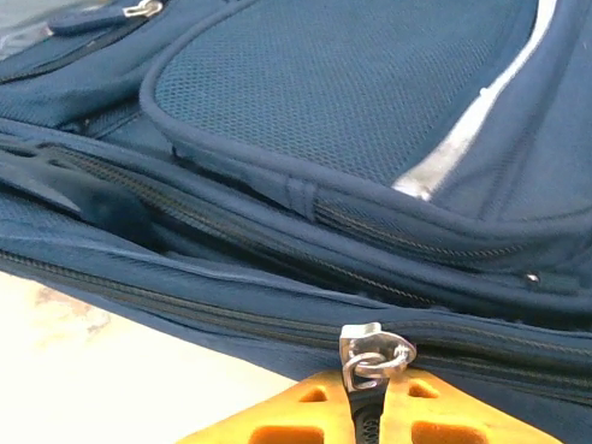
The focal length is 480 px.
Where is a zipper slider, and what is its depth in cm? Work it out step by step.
Location: (75, 23)
Endpoints: (50, 29), (163, 4)
Span in pixels = √((163 - 50)² + (29 - 4)²) = 116 px
Real span ≈ 4.7 cm
Distance from the camera = focal length · real span / span in pixels = 480 · 4.7 / 116 = 19.4 cm
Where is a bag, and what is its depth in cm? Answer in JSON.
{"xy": [475, 146], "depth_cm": 12.8}
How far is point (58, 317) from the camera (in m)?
0.223
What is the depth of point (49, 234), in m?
0.096
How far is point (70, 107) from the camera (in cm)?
15.3
